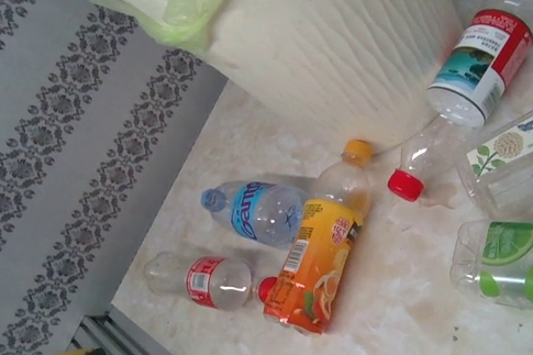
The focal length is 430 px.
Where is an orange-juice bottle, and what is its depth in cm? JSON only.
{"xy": [301, 298], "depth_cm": 39.7}
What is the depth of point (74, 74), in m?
0.700
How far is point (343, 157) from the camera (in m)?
0.474
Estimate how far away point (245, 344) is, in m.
0.495
